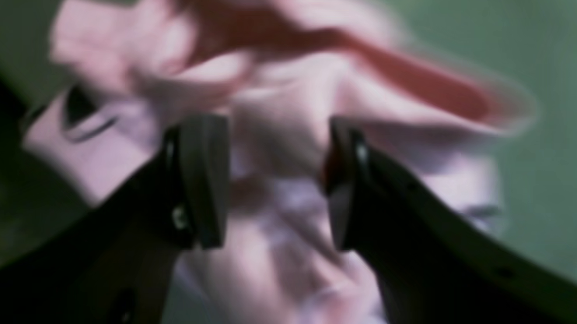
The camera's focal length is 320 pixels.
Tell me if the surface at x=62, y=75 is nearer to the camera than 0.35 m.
yep

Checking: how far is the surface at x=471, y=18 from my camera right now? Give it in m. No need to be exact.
0.23

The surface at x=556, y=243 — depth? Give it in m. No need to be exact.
0.24

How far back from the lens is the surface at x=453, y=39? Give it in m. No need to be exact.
0.23

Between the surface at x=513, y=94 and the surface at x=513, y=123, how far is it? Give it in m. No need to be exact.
0.02

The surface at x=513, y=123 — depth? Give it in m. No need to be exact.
0.23

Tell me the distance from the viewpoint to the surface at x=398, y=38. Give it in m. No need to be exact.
0.22

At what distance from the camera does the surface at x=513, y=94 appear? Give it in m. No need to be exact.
0.23

